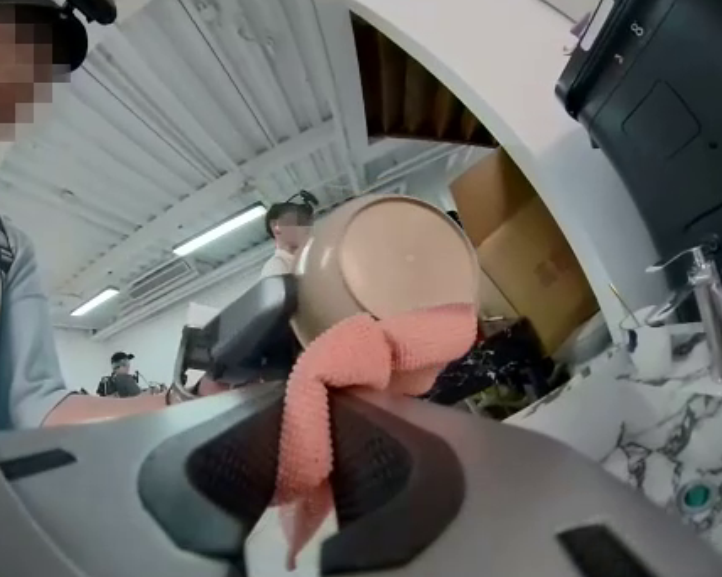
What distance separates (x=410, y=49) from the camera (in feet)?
2.819

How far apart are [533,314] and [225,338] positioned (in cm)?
95.6

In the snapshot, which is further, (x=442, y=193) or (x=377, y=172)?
(x=442, y=193)

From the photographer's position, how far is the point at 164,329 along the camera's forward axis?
3271 millimetres

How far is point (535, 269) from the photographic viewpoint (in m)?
0.842

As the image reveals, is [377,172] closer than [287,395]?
No

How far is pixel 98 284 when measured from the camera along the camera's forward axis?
2429 mm

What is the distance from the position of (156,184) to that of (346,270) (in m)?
2.676

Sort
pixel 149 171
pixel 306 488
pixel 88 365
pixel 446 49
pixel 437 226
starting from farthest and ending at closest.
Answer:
pixel 88 365 → pixel 149 171 → pixel 446 49 → pixel 437 226 → pixel 306 488

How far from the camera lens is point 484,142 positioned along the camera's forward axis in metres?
2.193

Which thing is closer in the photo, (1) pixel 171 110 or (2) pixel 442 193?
(1) pixel 171 110

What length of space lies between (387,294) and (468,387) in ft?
2.654

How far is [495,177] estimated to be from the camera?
813 mm

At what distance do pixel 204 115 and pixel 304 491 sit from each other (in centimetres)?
226.4

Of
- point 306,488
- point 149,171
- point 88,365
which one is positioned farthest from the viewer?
point 88,365

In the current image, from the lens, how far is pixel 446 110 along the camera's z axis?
193.7 cm

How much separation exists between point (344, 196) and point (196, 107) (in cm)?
241.8

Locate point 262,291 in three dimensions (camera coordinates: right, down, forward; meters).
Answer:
(-0.054, 0.002, 0.134)

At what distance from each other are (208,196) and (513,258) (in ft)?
8.394

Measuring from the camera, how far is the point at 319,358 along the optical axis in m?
0.102

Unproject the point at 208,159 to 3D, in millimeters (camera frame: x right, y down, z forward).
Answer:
(-1365, -1173, 1860)

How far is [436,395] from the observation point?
79.7 cm

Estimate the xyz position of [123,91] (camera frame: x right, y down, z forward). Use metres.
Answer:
(-1.498, -1.272, 0.907)
